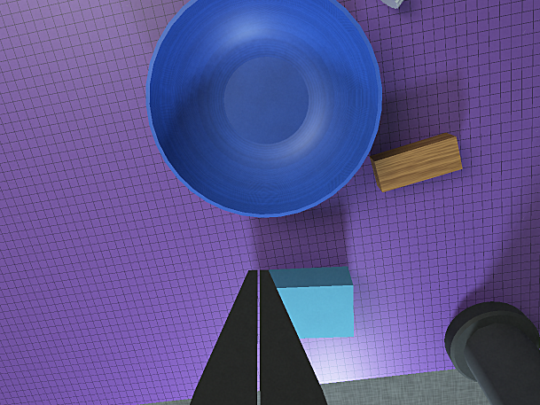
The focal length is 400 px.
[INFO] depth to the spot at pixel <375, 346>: 446 mm.
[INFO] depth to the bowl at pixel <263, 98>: 365 mm.
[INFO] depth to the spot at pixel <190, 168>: 349 mm.
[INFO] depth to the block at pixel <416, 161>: 357 mm.
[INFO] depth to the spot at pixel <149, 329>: 453 mm.
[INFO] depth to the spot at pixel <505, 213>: 393 mm.
